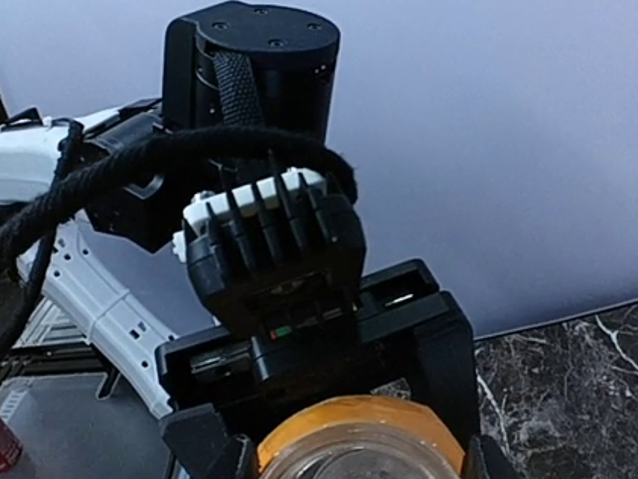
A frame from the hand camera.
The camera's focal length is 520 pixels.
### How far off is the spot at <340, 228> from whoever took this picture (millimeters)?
The camera is 109 mm from the spot at <340, 228>.

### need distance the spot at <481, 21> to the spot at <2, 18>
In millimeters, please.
Approximately 518 mm.

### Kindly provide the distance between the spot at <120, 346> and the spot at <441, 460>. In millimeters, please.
Roughly 354 mm in a straight line.

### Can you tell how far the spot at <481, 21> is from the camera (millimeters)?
450 mm, roughly.

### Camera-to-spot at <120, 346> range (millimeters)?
Roughly 399 mm from the viewpoint.

